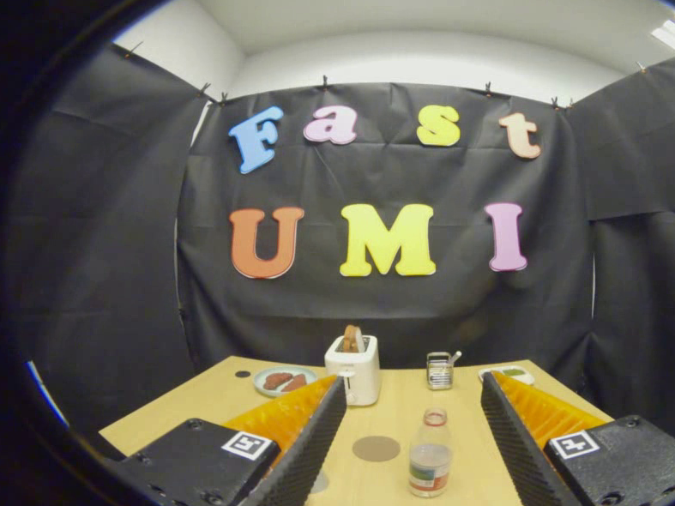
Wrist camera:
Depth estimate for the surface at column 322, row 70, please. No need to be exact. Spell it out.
one hundred twenty-four centimetres
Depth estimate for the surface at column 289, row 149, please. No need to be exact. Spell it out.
one hundred sixteen centimetres
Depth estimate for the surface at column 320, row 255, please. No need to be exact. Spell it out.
one hundred six centimetres
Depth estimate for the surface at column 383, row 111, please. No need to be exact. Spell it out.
one hundred eleven centimetres
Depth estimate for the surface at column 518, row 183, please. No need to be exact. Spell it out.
ninety-five centimetres
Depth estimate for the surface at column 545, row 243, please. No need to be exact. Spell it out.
ninety centimetres
